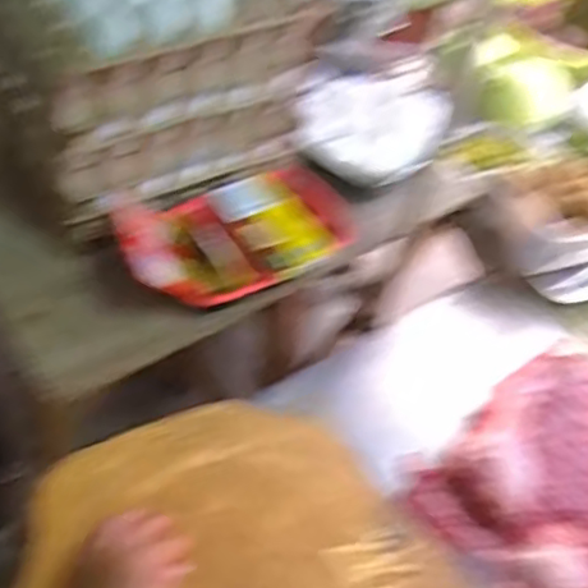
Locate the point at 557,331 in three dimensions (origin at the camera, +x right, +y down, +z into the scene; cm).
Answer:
(35.2, 5.0, 100.2)

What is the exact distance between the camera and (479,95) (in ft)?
3.877

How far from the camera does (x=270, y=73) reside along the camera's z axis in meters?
0.773

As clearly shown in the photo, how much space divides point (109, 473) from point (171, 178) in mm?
321

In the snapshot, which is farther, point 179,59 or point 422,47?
point 422,47

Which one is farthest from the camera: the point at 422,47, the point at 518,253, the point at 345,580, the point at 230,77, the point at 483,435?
the point at 422,47

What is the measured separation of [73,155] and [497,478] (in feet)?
1.833

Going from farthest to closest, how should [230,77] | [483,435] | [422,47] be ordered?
1. [422,47]
2. [483,435]
3. [230,77]

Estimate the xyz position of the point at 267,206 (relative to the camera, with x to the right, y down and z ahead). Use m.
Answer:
(-0.030, -0.097, 0.812)

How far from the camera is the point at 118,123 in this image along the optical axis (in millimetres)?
718

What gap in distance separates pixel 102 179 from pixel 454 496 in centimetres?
50.7

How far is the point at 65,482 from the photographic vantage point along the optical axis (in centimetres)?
66.9

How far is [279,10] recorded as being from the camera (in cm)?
76.6

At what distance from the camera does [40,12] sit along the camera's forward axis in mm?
688

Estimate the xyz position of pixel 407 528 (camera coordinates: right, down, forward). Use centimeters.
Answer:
(10.8, 22.4, 70.7)

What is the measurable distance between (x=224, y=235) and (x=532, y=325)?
0.472m

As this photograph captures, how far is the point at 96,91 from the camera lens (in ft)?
2.236

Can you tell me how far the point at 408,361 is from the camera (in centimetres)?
95.6

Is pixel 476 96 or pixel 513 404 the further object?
pixel 476 96

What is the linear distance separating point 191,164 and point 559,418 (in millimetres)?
509

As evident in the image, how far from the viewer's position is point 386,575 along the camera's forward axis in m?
0.674

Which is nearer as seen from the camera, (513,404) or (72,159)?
(72,159)

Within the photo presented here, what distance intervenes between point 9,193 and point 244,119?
0.309m
